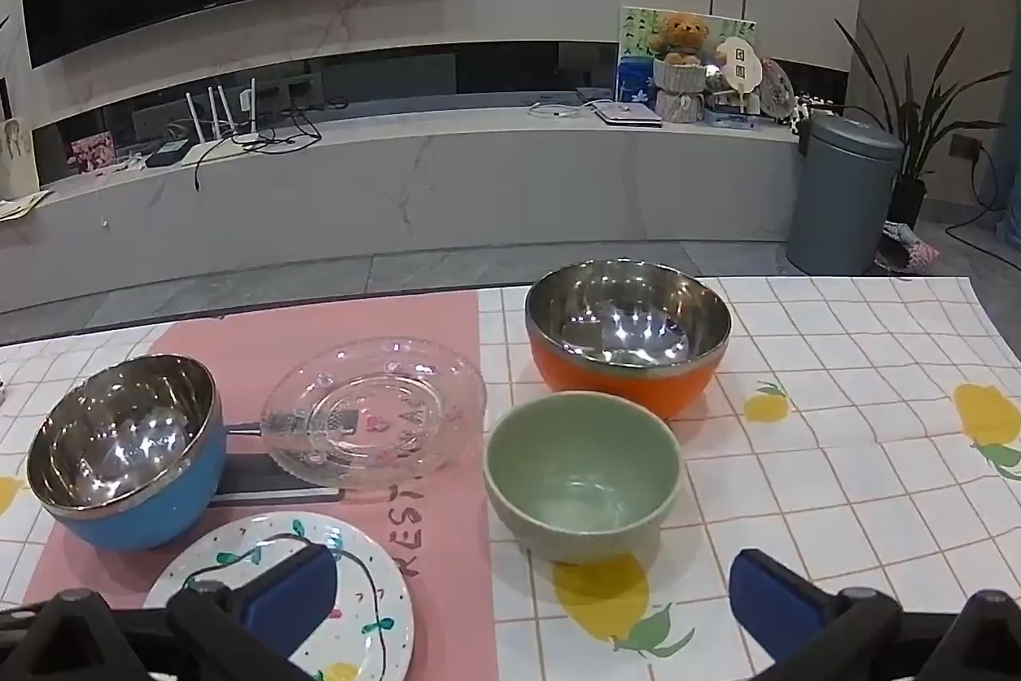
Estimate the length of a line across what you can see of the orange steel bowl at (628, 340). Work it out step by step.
Real size ≈ 12.5 cm
Opposite edges: (525, 306), (722, 357)
Size in the image = sqrt((722 - 525)^2 + (357 - 306)^2) = 203 px
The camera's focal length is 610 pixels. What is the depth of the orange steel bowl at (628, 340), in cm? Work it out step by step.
Distance = focal length * real size / size in the image = 610 * 12.5 / 203 = 37.6 cm
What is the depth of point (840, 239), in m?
1.370
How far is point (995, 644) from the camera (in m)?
0.068
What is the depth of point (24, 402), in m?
0.407
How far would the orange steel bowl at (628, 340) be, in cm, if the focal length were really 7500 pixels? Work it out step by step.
Distance = focal length * real size / size in the image = 7500 * 12.5 / 203 = 461.8 cm
